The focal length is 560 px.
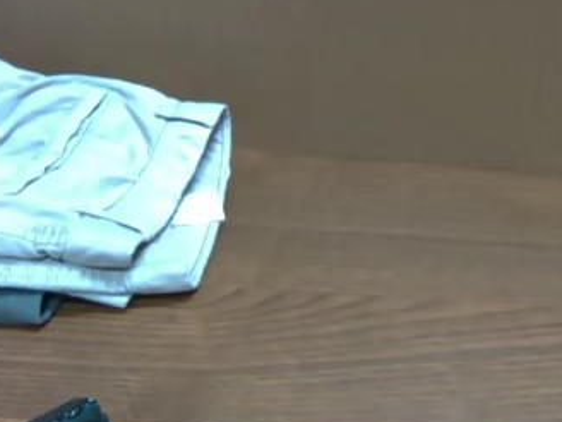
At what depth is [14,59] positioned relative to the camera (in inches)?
23.77

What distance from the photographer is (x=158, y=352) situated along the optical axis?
0.347m

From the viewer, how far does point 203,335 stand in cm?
36.0

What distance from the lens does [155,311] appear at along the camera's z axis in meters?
0.381

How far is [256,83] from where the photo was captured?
1.920 ft

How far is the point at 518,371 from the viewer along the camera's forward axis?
32.8cm

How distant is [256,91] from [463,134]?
224mm

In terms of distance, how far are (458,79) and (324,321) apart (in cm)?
31.9

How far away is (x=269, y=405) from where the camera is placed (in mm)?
310

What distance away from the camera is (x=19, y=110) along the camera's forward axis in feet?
1.635

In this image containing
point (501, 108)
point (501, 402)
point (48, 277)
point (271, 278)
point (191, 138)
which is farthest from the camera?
point (501, 108)

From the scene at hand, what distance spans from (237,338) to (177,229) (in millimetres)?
100

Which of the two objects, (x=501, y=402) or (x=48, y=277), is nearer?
(x=501, y=402)

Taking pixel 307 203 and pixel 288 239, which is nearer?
pixel 288 239

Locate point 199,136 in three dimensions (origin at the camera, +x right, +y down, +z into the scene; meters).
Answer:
(-0.063, -0.060, 0.471)

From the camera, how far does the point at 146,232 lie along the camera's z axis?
0.392 metres

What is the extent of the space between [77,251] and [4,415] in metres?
0.101

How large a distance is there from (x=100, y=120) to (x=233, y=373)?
24.9 cm

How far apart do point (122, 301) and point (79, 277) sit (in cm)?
3.0

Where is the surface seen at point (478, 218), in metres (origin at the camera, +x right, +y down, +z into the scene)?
(0.185, 0.007, 0.500)

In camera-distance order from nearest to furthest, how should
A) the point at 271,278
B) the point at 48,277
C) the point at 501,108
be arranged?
the point at 48,277 → the point at 271,278 → the point at 501,108

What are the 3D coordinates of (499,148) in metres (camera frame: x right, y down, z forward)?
(0.241, -0.070, 0.589)

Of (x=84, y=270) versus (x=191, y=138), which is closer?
(x=84, y=270)
